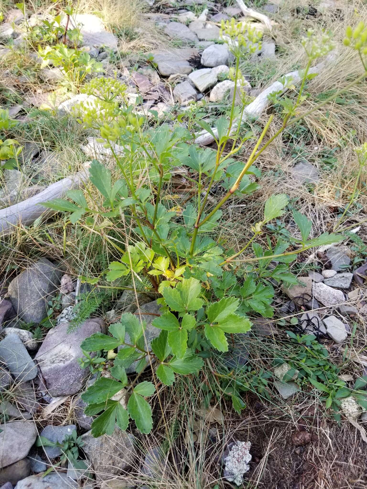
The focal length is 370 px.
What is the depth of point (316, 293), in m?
0.977
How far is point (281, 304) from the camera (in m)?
0.961
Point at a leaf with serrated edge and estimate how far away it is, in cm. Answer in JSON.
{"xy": [140, 412], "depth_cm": 64.5}
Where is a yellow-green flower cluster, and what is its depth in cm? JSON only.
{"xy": [105, 88], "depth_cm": 62.8}
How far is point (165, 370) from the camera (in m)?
0.657
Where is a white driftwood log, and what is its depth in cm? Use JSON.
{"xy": [257, 104], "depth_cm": 141.7}
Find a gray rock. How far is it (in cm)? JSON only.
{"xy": [65, 357], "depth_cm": 85.7}
